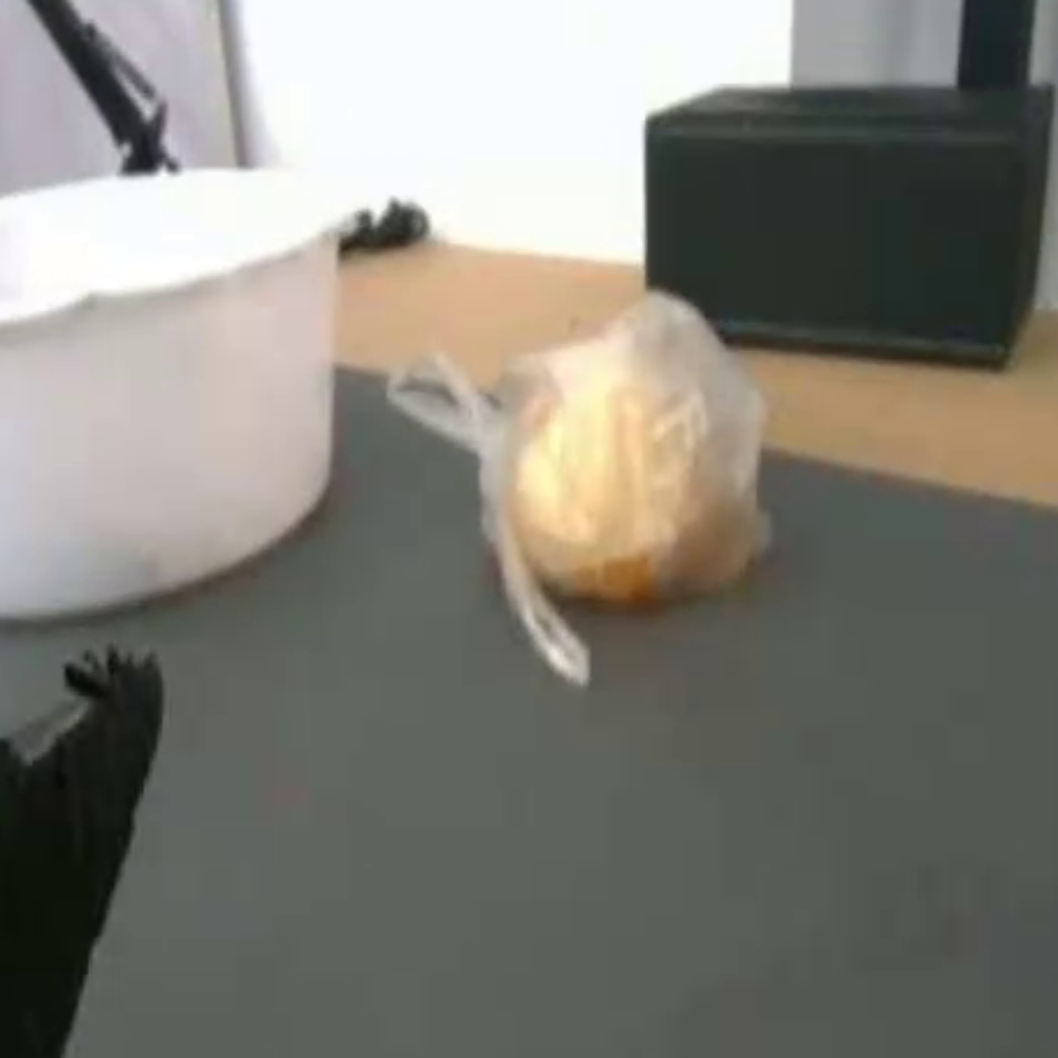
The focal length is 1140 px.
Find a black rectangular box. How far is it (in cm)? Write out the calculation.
Location: (831, 216)
Opposite edges: (646, 221), (1041, 227)
Size in the image = sqrt((1041 - 646)^2 + (227 - 221)^2) = 395 px
Real size: about 20.8 cm
Distance from the camera = focal length * real size / size in the image = 1140 * 20.8 / 395 = 60.0 cm
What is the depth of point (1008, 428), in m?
0.546
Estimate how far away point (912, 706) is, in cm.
37.1
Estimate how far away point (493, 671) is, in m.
0.401
